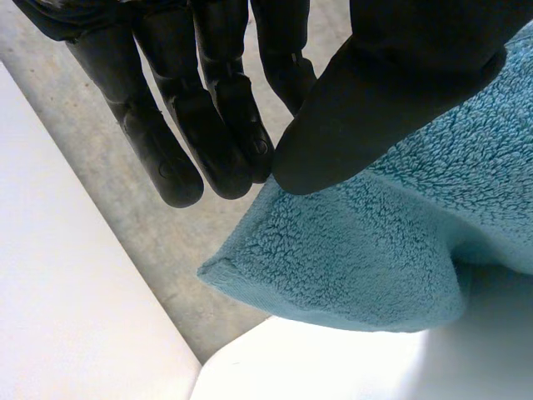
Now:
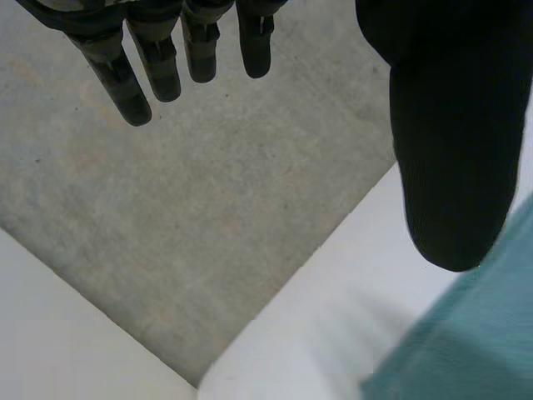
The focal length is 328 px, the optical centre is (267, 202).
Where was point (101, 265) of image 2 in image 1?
[147, 228]
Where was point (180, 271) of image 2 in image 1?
[214, 253]
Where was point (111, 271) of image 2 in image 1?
[154, 236]
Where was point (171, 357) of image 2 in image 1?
[186, 329]
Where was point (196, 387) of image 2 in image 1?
[202, 363]
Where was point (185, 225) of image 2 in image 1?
[229, 212]
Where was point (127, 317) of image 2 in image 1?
[157, 282]
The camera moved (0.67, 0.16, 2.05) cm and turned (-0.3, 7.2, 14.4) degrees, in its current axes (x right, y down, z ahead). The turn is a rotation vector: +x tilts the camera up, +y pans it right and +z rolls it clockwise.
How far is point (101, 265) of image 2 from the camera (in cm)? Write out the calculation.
Match in image 1: (147, 228)
Lens distortion: small
Corrected for the turn = (147, 228) rotated by (0.3, -7.2, -14.4) degrees = (109, 264)
Shift in x = 109 - 101 = 8 px, too small to triangulate
Depth ~ 57.3 cm
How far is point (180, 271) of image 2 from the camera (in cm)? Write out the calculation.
Match in image 1: (214, 253)
Lens distortion: small
Corrected for the turn = (214, 253) rotated by (0.3, -7.2, -14.4) degrees = (186, 270)
Shift in x = 186 - 180 = 6 px, too small to triangulate
Depth ~ 59.3 cm
